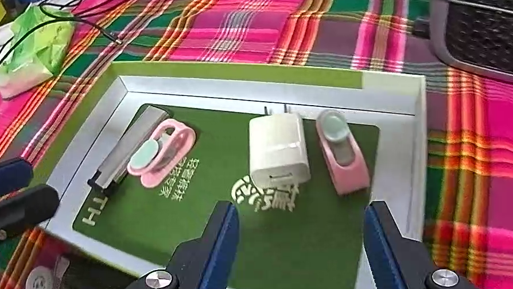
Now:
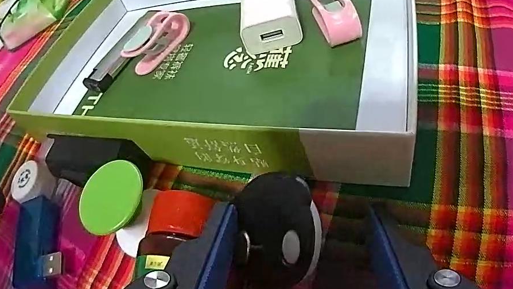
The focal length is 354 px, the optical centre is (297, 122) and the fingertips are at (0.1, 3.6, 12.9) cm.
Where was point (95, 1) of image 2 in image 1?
[97, 83]
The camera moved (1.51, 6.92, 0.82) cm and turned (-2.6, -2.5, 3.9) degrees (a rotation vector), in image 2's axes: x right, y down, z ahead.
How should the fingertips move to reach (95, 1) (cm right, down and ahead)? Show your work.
Match in image 1: (97, 83)
Lens distortion: too large to triangulate
Estimated depth: about 24.4 cm
Right of the camera: about -16.6 cm
Down from the camera: about -10.0 cm
Offset = (right, down, depth) - fingertips = (-16.6, -10.0, 24.4) - (0.1, 3.6, 12.9) = (-16.7, -13.6, 11.5) cm
If I closed now, would that point be between the fingertips? no
